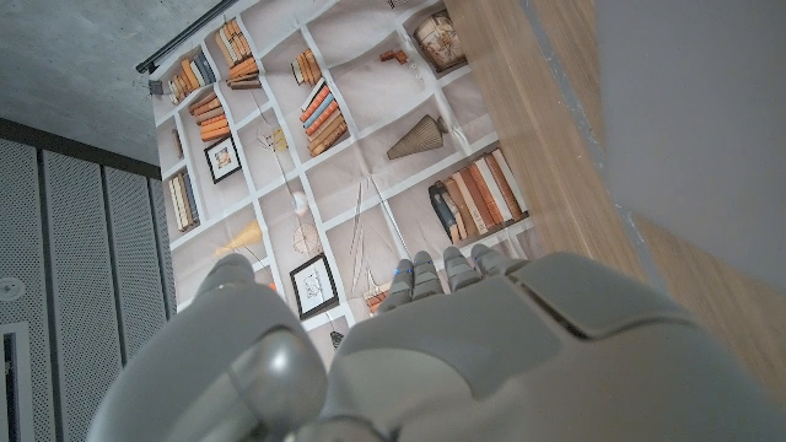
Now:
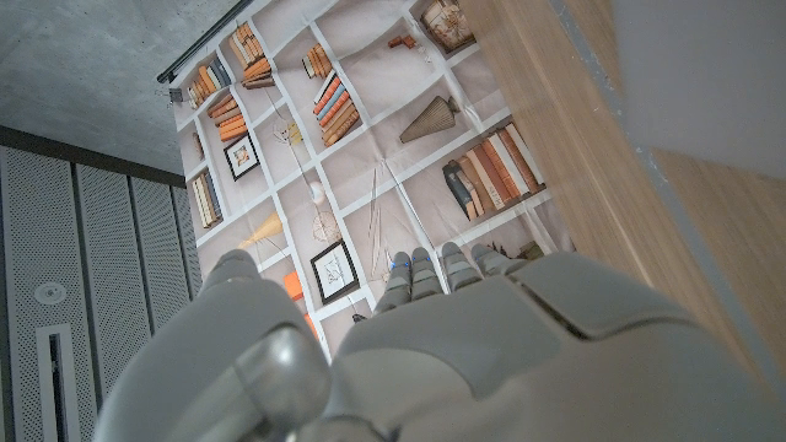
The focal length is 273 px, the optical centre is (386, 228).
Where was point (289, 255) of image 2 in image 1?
[267, 266]
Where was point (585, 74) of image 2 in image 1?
[570, 121]
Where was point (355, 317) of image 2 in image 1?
[333, 334]
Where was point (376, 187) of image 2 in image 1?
[361, 202]
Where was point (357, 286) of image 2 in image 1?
[337, 303]
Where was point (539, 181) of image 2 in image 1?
[523, 208]
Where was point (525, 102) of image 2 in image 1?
[511, 130]
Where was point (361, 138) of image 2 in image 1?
[348, 150]
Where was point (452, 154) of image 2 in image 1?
[439, 174]
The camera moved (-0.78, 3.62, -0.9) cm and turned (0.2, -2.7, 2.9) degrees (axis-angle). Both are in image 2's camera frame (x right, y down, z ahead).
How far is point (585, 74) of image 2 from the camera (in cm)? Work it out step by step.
Match in image 1: (570, 121)
Lens distortion: small, but non-square pixels can throw off triangulation
Estimated depth ~ 28.3 cm
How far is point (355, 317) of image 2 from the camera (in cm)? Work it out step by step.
Match in image 1: (333, 334)
Lens distortion: small, but non-square pixels can throw off triangulation
Estimated depth ~ 57.6 cm
